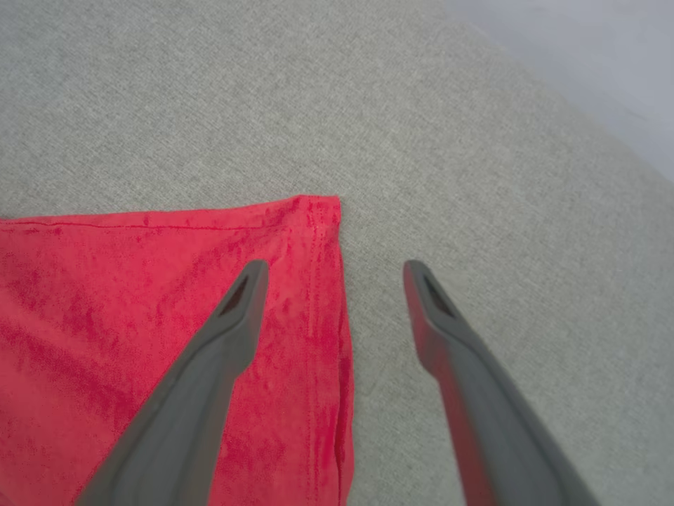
[request] Is the spot at pixel x=286, y=372 nearer the camera than the spot at pixel x=654, y=283, or is it the reverse?
[reply] the spot at pixel x=286, y=372
[request] Need depth of the spot at pixel x=420, y=206 from the camera. (in millimetres)
[reply] 220 millimeters
[request] Find the depth of the spot at pixel x=124, y=313. (in millimetres)
[reply] 185 millimeters
[request] Which is closer to where the photo was taken from, the spot at pixel x=223, y=486 or the spot at pixel x=258, y=127?
[reply] the spot at pixel x=223, y=486
[request] Does the spot at pixel x=112, y=388 sit beyond the 400 millimeters mark from the camera?
[reply] no
[request] Quick check: how far is the spot at pixel x=223, y=486 from the spot at pixel x=258, y=127 (millimetres)?
[reply] 204 millimeters
